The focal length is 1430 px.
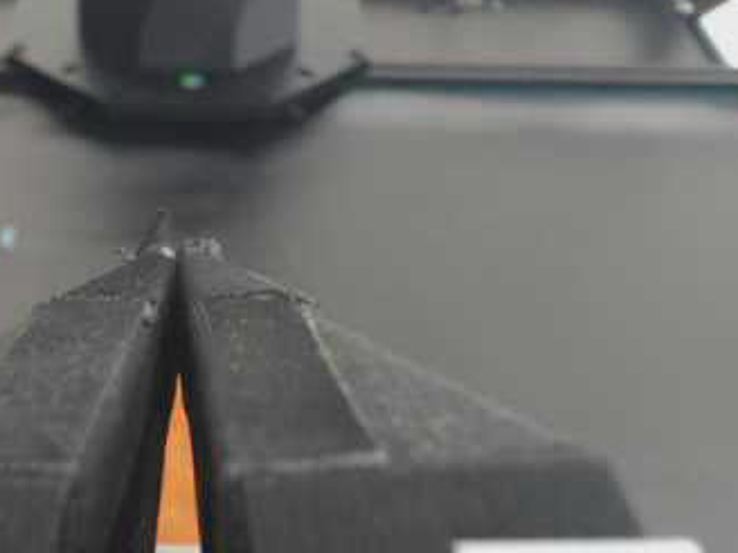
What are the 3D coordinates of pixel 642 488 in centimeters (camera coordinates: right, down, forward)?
(1.8, 1.4, 9.6)

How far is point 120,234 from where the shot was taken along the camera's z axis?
28.10 inches

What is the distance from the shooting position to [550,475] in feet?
0.325

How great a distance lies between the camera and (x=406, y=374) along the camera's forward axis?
0.436ft

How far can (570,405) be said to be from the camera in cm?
11.0

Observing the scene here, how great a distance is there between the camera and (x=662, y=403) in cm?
11.0

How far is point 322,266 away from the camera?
70.4 centimetres

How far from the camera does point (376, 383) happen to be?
0.129 meters

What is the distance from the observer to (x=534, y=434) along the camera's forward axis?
0.348 feet

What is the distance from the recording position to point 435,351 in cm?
12.4
